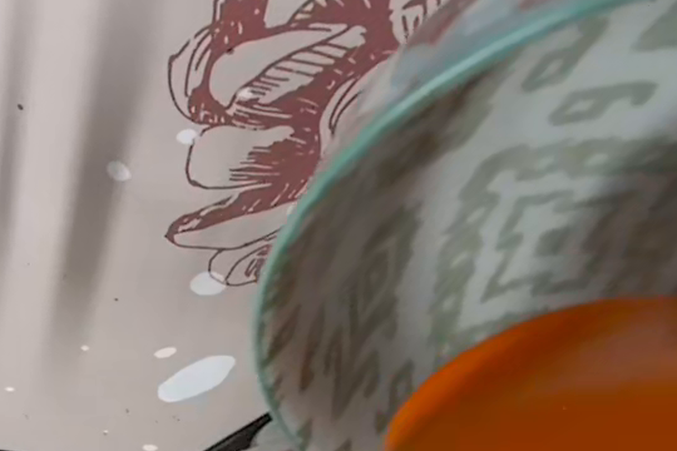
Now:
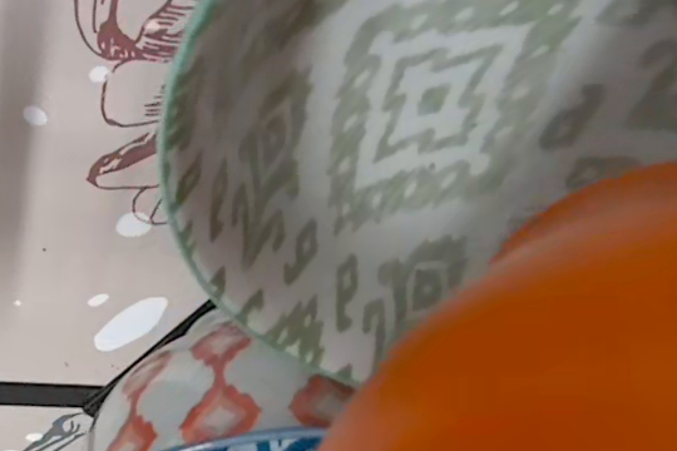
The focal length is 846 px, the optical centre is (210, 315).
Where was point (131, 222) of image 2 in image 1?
[205, 281]
